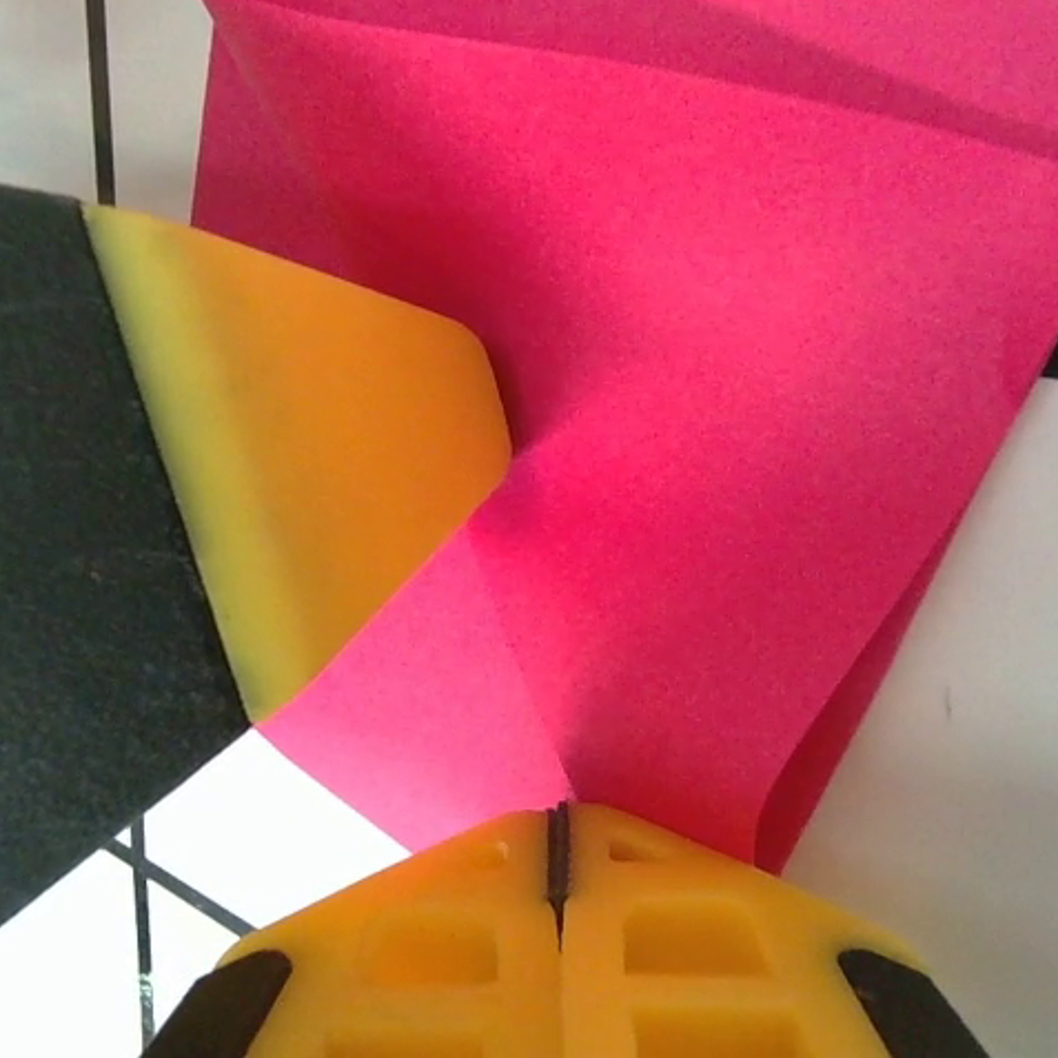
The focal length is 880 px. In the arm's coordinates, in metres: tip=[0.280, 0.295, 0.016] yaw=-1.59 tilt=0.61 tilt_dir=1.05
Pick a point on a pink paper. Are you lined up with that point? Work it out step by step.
Pink paper: at (766, 247)
Where the gripper would land if lowered vertically: (583, 837)
Gap right in the image ~ 0.020 m
Gap up in the image ~ 0.061 m
Image right, in the arm's axes = (cos(yaw), sin(yaw)) = (cos(-1.59), sin(-1.59)) = (-0.019, -1.000)
Image up, in the arm's axes = (-sin(yaw), cos(yaw)) = (1.000, -0.019)
Move = gap right * image right + gap up * image up = 0.020 * (-0.019, -1.000) + 0.061 * (1.000, -0.019) = (0.061, -0.021) m
New position = tip + move = (0.280, 0.295) + (0.061, -0.021) = (0.341, 0.274) m
Length of the move = sqrt(0.061**2 + (-0.021)**2) = 0.065 m
Lined up (within 0.02 m)? 0.065 >= 0.02, so no
